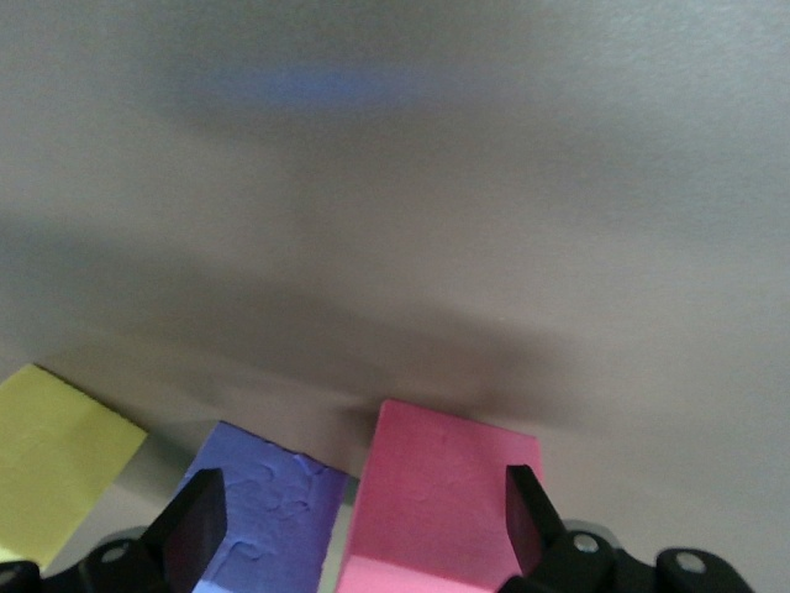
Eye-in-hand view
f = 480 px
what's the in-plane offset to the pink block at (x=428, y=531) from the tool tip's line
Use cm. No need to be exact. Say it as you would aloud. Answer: two centimetres right / zero centimetres down
